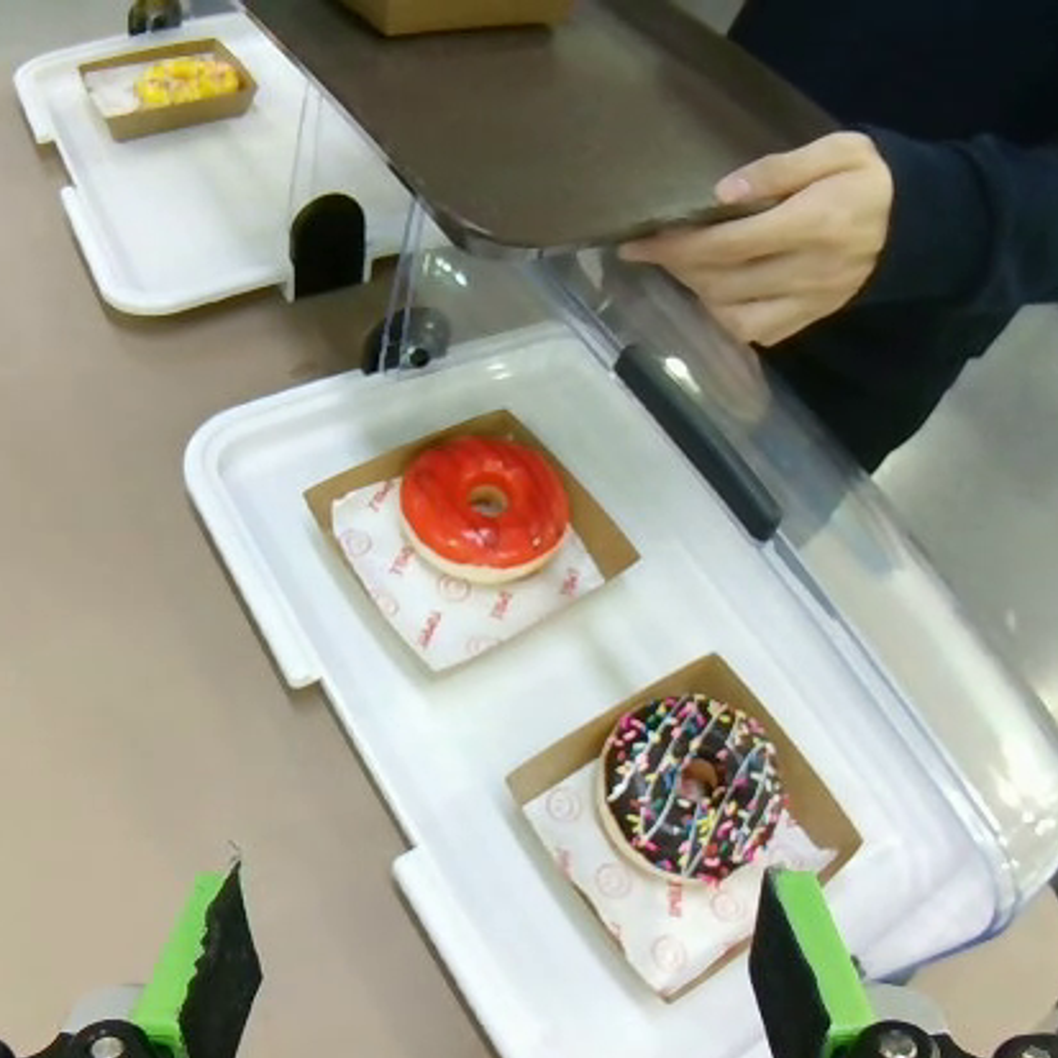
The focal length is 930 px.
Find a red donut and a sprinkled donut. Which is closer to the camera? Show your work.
Red donut: at (485, 500), depth ≈ 50.7 cm
Sprinkled donut: at (690, 787), depth ≈ 43.1 cm
Comparison: 43.1 < 50.7
Answer: sprinkled donut
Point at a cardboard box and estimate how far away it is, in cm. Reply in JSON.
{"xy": [149, 121], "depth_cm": 67.7}
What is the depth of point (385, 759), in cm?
44.3
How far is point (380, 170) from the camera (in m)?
0.705
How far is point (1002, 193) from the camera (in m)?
0.356
